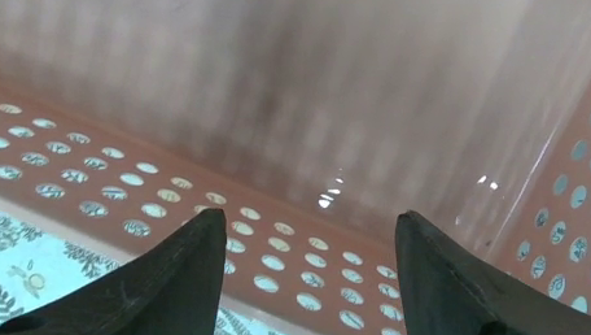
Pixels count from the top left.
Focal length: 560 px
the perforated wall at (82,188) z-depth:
18.8 centimetres
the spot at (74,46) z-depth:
23.6 centimetres
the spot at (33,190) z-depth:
17.5 centimetres
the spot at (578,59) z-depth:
22.0 centimetres
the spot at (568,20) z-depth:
21.6 centimetres
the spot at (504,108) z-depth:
22.7 centimetres
